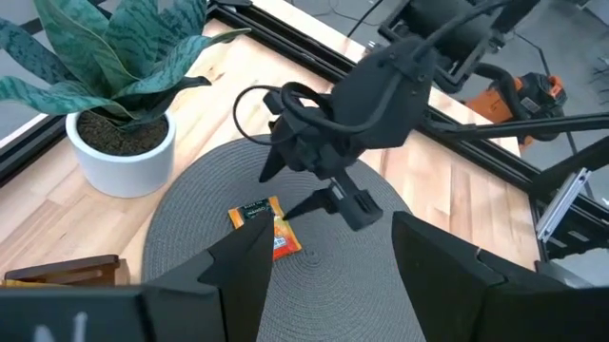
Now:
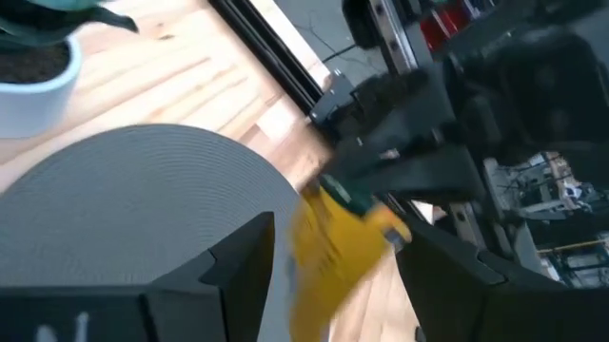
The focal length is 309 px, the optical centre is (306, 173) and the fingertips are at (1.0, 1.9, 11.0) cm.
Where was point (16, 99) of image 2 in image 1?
[146, 162]
